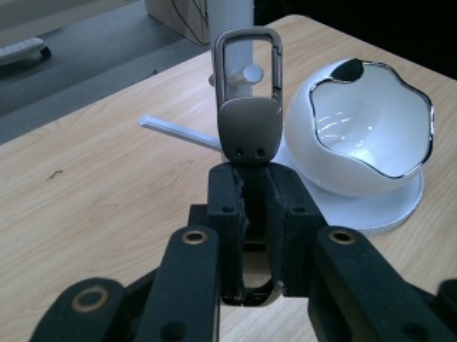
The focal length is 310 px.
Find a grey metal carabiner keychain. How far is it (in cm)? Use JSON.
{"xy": [250, 114], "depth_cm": 10.5}
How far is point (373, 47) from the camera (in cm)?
51.2
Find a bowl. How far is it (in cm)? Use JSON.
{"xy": [357, 123], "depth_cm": 33.5}
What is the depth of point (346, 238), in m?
0.07
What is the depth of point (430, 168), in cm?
34.5
